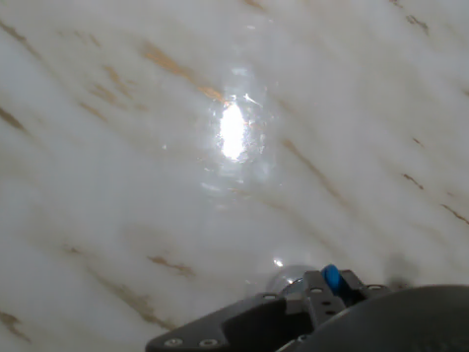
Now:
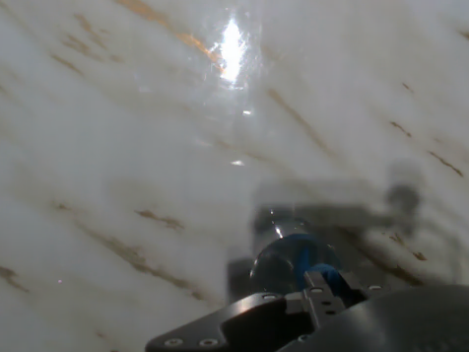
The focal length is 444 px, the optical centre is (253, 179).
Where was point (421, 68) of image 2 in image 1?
[430, 124]
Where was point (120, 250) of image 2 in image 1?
[128, 298]
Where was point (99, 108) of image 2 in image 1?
[119, 154]
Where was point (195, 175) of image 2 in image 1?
[209, 221]
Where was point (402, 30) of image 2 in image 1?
[411, 89]
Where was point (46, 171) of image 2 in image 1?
[61, 213]
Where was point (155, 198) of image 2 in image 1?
[168, 244]
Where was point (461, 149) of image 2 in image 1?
out of view
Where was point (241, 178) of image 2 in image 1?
[256, 226]
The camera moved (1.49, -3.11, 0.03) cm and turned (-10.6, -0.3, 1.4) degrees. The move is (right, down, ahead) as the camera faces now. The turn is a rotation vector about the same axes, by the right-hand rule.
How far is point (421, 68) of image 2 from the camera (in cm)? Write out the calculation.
Match in image 1: (430, 124)
Lens distortion: small
Without the rotation = (430, 124) rotated by (10.6, 0.3, -1.4) degrees = (438, 33)
Parallax in y = 33 - 68 = -35 px
Pixels from centre = 33 - 179 = -146 px
Depth = (focal length × move down - pixels from centre × move ahead) / parallax = (444 × (-3.11) - (-146) × 0.03) / (-35) = (-1380.84 - (-4.38)) / (-35) = -1376.46 / (-35) = 39.3 cm
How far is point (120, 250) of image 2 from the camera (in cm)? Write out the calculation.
Match in image 1: (128, 298)
Lens distortion: small
Without the rotation = (128, 298) rotated by (10.6, 0.3, -1.4) degrees = (136, 216)
Parallax in y = 216 - 250 = -34 px
Pixels from centre = 216 - 179 = 37 px
Depth = (focal length × move down - pixels from centre × move ahead) / parallax = (444 × (-3.11) - 37 × 0.03) / (-34) = (-1380.84 - 1.11) / (-34) = -1381.95 / (-34) = 40.6 cm
